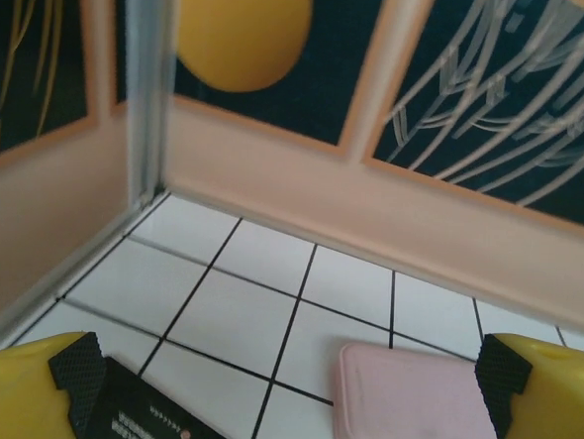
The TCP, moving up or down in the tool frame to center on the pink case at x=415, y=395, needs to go 20 cm down.
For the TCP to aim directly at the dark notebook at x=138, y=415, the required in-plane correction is 10 cm left and 17 cm down.
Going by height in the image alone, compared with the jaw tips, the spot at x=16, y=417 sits lower.
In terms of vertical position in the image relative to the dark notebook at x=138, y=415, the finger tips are further up.
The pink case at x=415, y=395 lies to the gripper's right.
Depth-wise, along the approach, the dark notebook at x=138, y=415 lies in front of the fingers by 11 cm.
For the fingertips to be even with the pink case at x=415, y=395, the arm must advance 14 cm.
